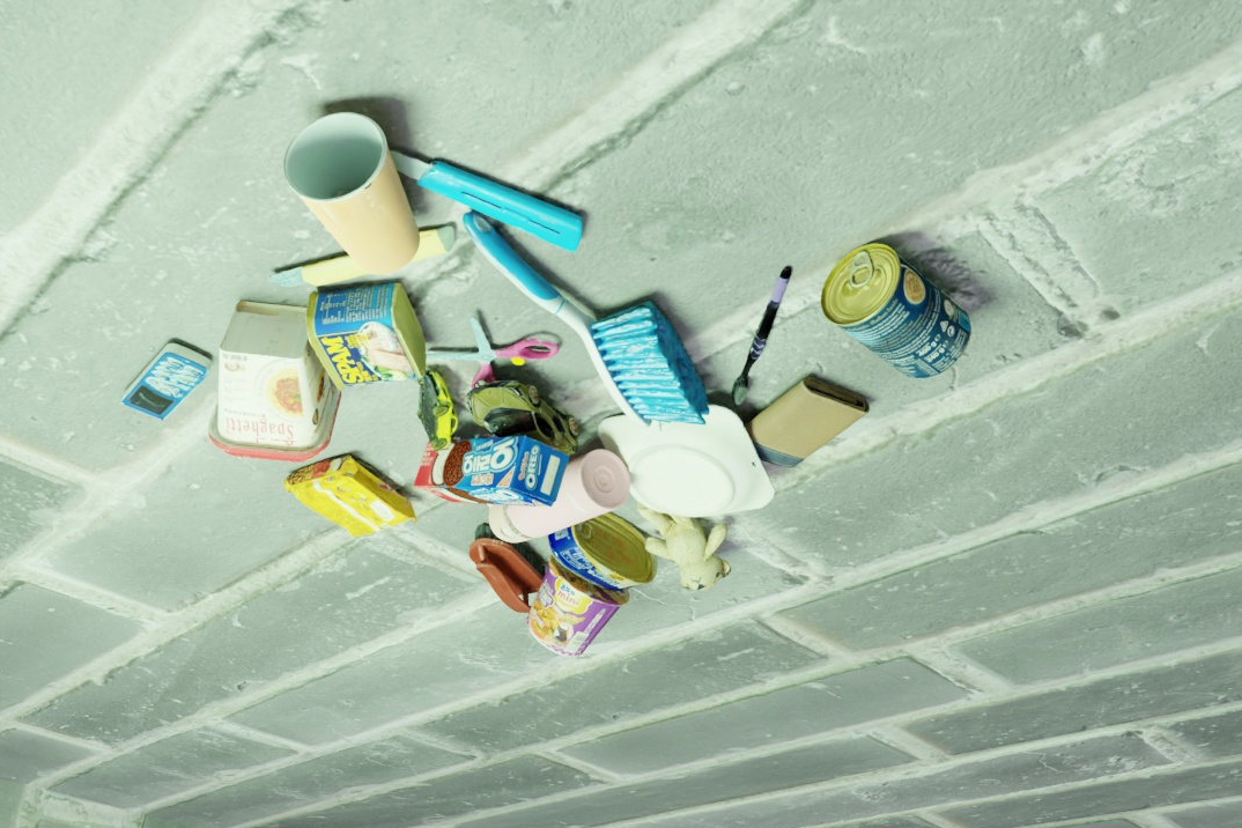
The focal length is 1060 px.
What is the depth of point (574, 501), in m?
1.13
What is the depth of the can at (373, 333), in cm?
97.7
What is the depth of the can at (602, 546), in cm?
127.1
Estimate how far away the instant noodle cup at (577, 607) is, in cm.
132.5
